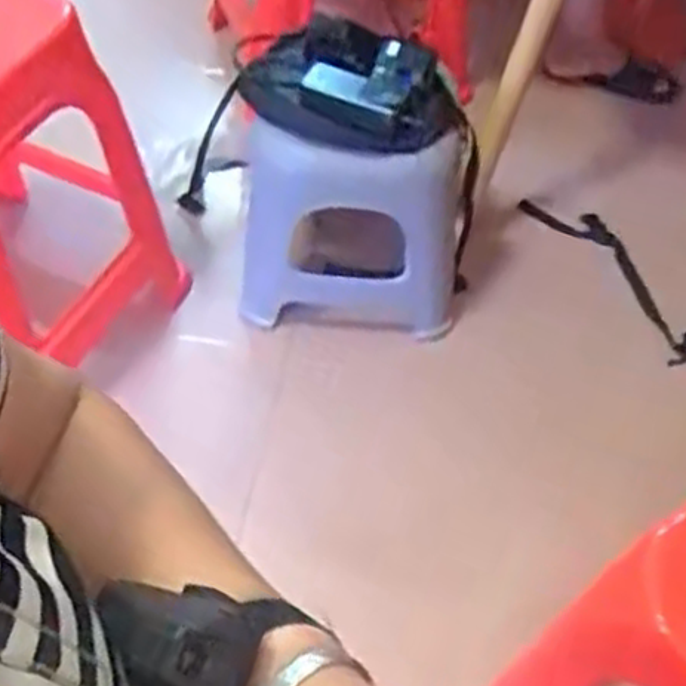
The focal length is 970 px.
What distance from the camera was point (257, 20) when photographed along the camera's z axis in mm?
1615

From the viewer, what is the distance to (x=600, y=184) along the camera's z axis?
1664mm

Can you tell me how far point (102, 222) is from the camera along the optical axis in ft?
4.441

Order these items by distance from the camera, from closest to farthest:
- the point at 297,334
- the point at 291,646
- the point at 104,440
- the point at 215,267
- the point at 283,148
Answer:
the point at 291,646 → the point at 104,440 → the point at 283,148 → the point at 297,334 → the point at 215,267

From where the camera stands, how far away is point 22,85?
1.075 metres

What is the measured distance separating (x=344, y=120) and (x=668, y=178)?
0.639 m

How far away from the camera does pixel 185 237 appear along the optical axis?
1.578m

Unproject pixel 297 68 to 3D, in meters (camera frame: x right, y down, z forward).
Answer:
(-0.057, -0.344, 1.230)

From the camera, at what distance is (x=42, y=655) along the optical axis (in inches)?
10.11

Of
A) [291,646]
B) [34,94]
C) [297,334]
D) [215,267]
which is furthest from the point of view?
[215,267]

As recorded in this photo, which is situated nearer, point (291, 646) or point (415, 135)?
point (291, 646)

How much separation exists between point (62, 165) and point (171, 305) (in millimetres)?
240

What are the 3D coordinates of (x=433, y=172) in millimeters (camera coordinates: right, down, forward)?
(115, -216, 1237)

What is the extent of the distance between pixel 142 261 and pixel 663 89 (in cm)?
99.6

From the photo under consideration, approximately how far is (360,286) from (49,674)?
1137 mm

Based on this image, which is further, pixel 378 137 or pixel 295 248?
pixel 295 248

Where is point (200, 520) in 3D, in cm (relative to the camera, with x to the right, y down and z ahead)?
(-5.9, 7.4, 40.0)

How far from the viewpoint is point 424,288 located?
1.375 metres

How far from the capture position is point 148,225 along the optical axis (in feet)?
4.415

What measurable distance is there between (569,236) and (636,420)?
1.032ft

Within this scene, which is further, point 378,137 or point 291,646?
point 378,137

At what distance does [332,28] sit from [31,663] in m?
1.117

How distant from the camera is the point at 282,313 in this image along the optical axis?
144.5 cm
